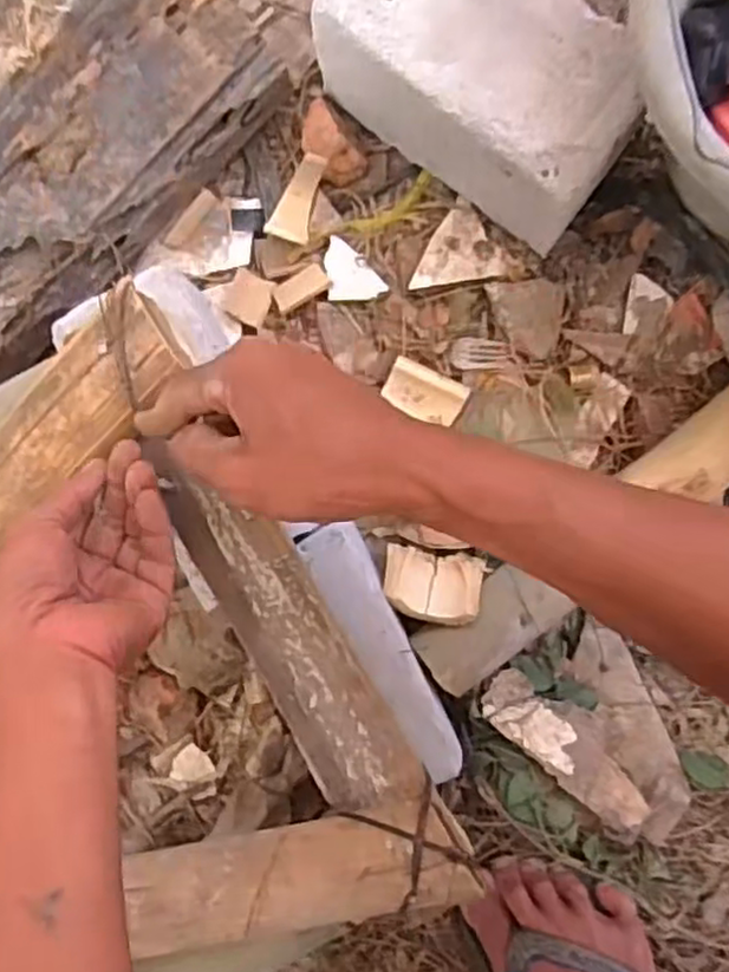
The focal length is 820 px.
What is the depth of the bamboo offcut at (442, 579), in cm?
56.6
